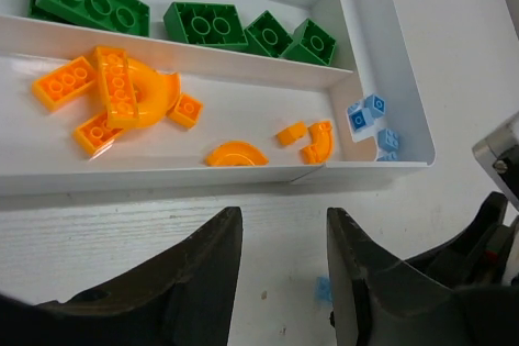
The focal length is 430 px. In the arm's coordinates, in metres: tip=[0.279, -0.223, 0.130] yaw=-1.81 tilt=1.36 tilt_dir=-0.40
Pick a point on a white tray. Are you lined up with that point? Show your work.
White tray: pixel (12, 148)
Spot straight below the gripper: (162, 270)
Gap right in the image ~ -0.085 m
Gap up in the image ~ 0.050 m
Image right, in the arm's axes = (cos(yaw), sin(yaw)) = (cos(-1.81), sin(-1.81)) = (-0.237, -0.972)
Image up, in the arm's axes = (-sin(yaw), cos(yaw)) = (0.972, -0.237)
Move = gap right * image right + gap up * image up = -0.085 * (-0.237, -0.972) + 0.050 * (0.972, -0.237) = (0.069, 0.071) m
Target = tip + move = (0.279, -0.223) + (0.069, 0.071) = (0.348, -0.152) m
Length of the move = sqrt(0.069**2 + 0.071**2) = 0.099 m
Lined up (within 0.02 m)? 0.099 >= 0.02, so no
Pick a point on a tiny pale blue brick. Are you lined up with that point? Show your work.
Tiny pale blue brick: pixel (361, 119)
Spot straight below the gripper: (162, 270)
Gap right in the image ~ 0.149 m
Gap up in the image ~ 0.143 m
Image right, in the arm's axes = (cos(yaw), sin(yaw)) = (cos(-1.81), sin(-1.81)) = (-0.237, -0.972)
Image up, in the arm's axes = (-sin(yaw), cos(yaw)) = (0.972, -0.237)
Move = gap right * image right + gap up * image up = 0.149 * (-0.237, -0.972) + 0.143 * (0.972, -0.237) = (0.104, -0.179) m
Target = tip + move = (0.279, -0.223) + (0.104, -0.179) = (0.383, -0.402) m
Length of the move = sqrt(0.104**2 + (-0.179)**2) = 0.207 m
Lined up (within 0.02 m)? 0.207 >= 0.02, so no
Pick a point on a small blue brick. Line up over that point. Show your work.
Small blue brick: pixel (387, 140)
Spot straight below the gripper: (162, 270)
Gap right in the image ~ 0.183 m
Gap up in the image ~ 0.135 m
Image right, in the arm's axes = (cos(yaw), sin(yaw)) = (cos(-1.81), sin(-1.81)) = (-0.237, -0.972)
Image up, in the arm's axes = (-sin(yaw), cos(yaw)) = (0.972, -0.237)
Move = gap right * image right + gap up * image up = 0.183 * (-0.237, -0.972) + 0.135 * (0.972, -0.237) = (0.088, -0.210) m
Target = tip + move = (0.279, -0.223) + (0.088, -0.210) = (0.367, -0.433) m
Length of the move = sqrt(0.088**2 + (-0.210)**2) = 0.228 m
Already lined up (within 0.02 m)? 0.228 >= 0.02, so no
